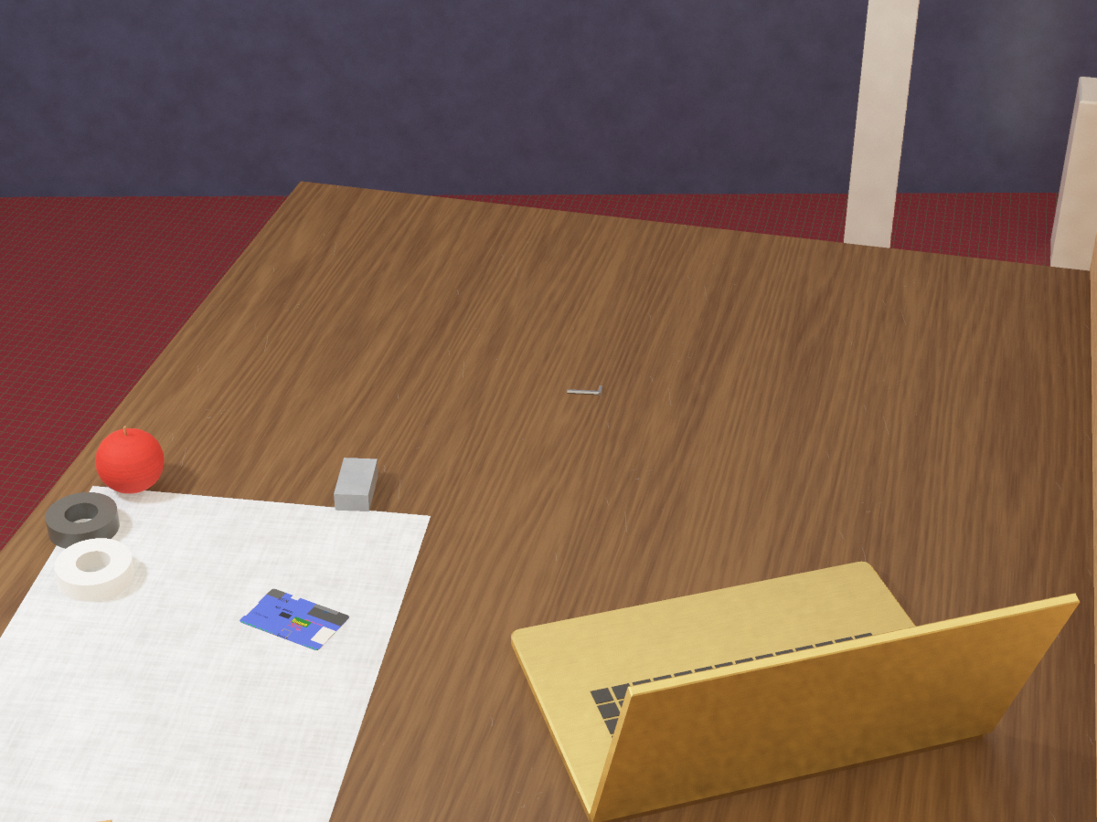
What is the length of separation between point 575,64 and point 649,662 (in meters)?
2.497

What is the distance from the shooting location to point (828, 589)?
1.654 meters

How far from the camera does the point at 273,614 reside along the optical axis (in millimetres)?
1640

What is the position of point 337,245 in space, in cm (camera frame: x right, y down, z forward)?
(-26.2, -20.6, 223.4)

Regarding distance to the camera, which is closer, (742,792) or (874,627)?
(742,792)

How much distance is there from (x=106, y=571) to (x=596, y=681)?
47.2 cm

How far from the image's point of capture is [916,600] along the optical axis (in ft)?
5.445

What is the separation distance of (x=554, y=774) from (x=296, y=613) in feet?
1.018

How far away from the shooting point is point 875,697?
4.495 ft

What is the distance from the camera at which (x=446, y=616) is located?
1.639 meters

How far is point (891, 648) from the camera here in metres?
1.303

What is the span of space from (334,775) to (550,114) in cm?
264.8

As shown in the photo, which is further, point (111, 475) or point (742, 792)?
point (111, 475)

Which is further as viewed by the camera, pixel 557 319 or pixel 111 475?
pixel 557 319

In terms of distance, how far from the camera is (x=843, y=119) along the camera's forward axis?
155.54 inches

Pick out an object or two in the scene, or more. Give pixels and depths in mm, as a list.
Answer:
- block [356,484]: 1776 mm
- laptop [770,697]: 1314 mm

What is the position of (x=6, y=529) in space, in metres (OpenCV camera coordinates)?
(-0.905, 0.198, 3.007)

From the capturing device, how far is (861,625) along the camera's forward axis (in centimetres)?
161.2
